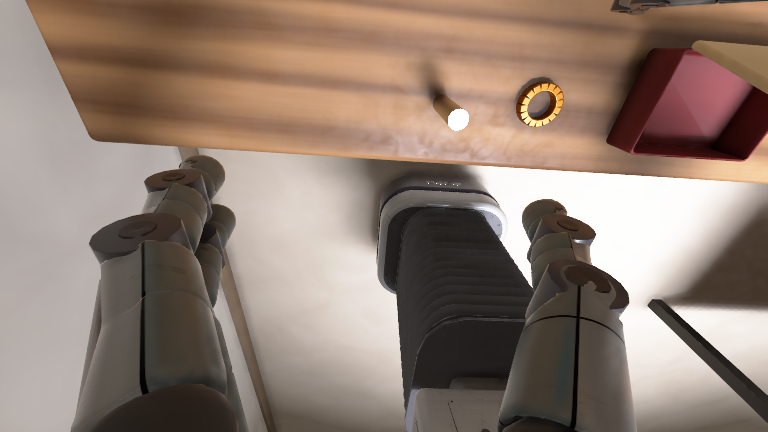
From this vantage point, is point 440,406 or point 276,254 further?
point 276,254

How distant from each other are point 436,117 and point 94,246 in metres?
0.346

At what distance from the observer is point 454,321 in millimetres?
556

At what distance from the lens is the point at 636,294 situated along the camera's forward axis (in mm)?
1588

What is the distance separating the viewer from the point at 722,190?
125.0cm

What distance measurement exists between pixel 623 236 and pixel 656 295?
558mm

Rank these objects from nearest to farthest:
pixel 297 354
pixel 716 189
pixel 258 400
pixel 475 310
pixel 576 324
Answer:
pixel 576 324
pixel 475 310
pixel 716 189
pixel 297 354
pixel 258 400

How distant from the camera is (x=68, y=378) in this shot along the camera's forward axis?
0.693m

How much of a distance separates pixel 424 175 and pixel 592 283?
1139mm

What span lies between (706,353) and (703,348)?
2.2 cm

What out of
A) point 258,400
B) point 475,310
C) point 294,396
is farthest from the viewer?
point 294,396

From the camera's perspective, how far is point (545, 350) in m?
0.060

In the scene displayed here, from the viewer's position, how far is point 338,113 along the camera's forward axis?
1.148ft

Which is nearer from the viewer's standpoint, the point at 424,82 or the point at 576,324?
the point at 576,324

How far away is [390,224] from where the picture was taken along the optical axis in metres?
1.016

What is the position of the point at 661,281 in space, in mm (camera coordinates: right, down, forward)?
(1519, 358, 1538)

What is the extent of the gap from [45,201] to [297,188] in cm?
70.8

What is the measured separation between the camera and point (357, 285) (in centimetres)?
152.2

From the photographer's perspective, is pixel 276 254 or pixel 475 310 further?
pixel 276 254

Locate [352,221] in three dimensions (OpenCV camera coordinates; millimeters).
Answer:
(-147, 26, 1308)

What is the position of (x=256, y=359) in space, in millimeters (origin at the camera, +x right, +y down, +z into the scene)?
(-843, 949, 1858)

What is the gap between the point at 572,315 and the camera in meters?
0.066

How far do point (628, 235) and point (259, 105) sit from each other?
1710 mm
